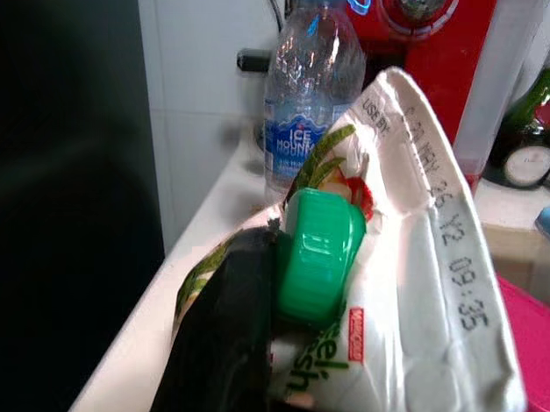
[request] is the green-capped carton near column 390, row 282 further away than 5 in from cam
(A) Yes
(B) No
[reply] (B) No
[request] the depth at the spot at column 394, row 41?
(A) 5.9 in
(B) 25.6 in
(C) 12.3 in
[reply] (C) 12.3 in
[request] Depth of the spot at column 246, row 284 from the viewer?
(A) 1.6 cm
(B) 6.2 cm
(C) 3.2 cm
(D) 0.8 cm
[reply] (B) 6.2 cm
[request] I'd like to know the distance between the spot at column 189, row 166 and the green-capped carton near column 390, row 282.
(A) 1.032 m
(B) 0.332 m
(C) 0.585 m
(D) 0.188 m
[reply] (C) 0.585 m
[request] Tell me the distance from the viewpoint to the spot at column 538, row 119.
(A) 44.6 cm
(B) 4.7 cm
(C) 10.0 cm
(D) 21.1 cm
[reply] (A) 44.6 cm
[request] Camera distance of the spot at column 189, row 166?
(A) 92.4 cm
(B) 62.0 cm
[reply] (B) 62.0 cm
